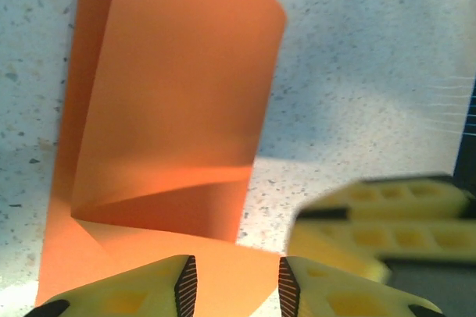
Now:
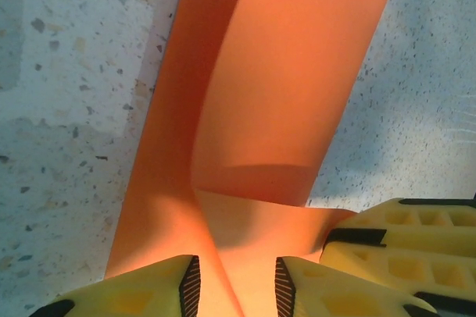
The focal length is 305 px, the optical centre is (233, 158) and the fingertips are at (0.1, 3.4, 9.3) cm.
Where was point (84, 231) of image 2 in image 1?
[8, 268]
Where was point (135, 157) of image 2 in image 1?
[49, 201]
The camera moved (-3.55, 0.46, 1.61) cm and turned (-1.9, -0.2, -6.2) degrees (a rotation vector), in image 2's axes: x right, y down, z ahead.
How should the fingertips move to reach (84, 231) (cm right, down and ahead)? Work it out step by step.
Match in image 1: (8, 268)
Lens distortion: small
Corrected for the turn = (8, 268) rotated by (1.9, 0.2, 6.2) degrees = (2, 232)
Disparity in x = 2 − 84 = -82 px
Pixels from centre = 2 − 233 = -231 px
Depth = (focal length × move right − pixels from centre × move ahead) ÷ disparity = (305 × (-3.55) − (-231) × 1.61) ÷ (-82) = (-1082.75 − (-371.91)) ÷ (-82) = -710.84 ÷ (-82) = 8.7 cm
Right of the camera = (x − centre x) × depth ÷ focal length = (84 − 233) × 8.7 ÷ 305 = -4.3 cm
Down from the camera = (y − centre y) × depth ÷ focal length = (231 − 158) × 8.7 ÷ 305 = 2.1 cm
Offset = (right, down, depth) − fingertips = (-4.3, 2.1, 8.7) − (0.1, 3.4, 9.3) = (-4.4, -1.3, -0.6) cm
Between the fingers? maybe
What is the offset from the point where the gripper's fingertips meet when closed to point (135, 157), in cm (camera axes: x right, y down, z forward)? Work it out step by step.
Match in image 1: (49, 201)
Lens distortion: small
Corrected for the turn = (49, 201) rotated by (1.9, 0.2, 6.2) degrees = (48, 171)
Disparity in x = 48 − 135 = -87 px
Pixels from centre = 48 − 233 = -185 px
Depth = (focal length × move right − pixels from centre × move ahead) ÷ disparity = (305 × (-3.55) − (-185) × 1.61) ÷ (-87) = (-1082.75 − (-297.85)) ÷ (-87) = -784.9 ÷ (-87) = 9.0 cm
Right of the camera = (x − centre x) × depth ÷ focal length = (135 − 233) × 9.0 ÷ 305 = -2.9 cm
Down from the camera = (y − centre y) × depth ÷ focal length = (157 − 158) × 9.0 ÷ 305 = 0.0 cm
Offset = (right, down, depth) − fingertips = (-2.9, 0.0, 9.0) − (0.1, 3.4, 9.3) = (-3.0, -3.4, -0.3) cm
Between the fingers? no
